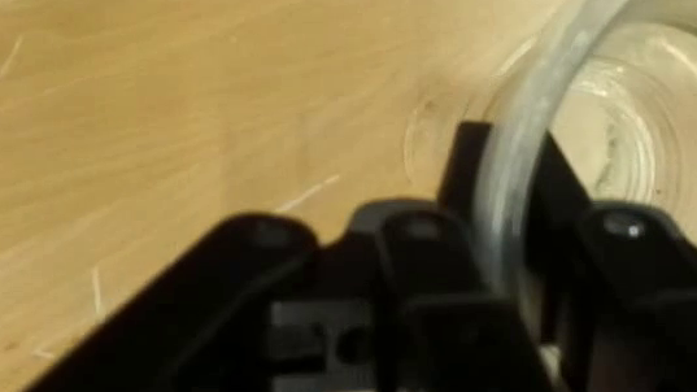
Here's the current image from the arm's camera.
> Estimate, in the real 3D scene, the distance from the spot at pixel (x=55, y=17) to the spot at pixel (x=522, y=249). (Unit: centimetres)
28.2 centimetres
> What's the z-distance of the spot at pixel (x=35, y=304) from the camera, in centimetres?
37.7 centimetres
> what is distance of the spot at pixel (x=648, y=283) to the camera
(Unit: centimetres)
11.3 centimetres
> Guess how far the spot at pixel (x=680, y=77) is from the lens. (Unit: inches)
8.1 inches
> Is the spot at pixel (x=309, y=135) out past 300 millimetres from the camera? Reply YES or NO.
YES
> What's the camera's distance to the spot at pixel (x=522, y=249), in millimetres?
134 millimetres
